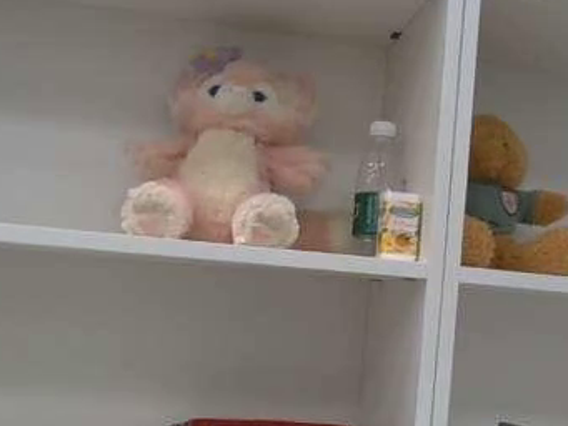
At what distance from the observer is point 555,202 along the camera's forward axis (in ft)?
2.977

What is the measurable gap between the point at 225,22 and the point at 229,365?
1.575 feet

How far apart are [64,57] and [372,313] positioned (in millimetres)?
548

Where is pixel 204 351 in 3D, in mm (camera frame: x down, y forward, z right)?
(195, 904, -111)

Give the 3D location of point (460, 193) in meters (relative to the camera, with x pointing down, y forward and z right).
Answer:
(-0.021, 0.733, 0.199)

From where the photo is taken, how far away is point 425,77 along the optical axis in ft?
2.643

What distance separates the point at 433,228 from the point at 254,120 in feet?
0.871

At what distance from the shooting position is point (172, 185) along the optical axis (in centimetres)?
75.6

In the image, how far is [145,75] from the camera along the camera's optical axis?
0.934 metres

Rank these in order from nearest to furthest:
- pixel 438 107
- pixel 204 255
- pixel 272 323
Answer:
1. pixel 204 255
2. pixel 438 107
3. pixel 272 323

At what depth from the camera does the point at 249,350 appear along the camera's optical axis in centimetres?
91.3

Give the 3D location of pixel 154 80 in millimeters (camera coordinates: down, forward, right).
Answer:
(-180, 935, -178)

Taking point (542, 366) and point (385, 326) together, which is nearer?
point (385, 326)

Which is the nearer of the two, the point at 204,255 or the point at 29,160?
the point at 204,255

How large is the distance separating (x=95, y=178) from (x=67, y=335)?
216mm

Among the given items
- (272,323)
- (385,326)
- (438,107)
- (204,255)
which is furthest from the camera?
(272,323)

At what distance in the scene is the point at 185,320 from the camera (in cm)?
90.5

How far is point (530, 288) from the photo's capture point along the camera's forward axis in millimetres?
736

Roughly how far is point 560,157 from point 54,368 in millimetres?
812

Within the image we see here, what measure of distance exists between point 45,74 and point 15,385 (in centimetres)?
42.0

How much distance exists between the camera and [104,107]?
0.921 m

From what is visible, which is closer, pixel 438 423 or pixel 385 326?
pixel 438 423

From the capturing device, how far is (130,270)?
0.899 m
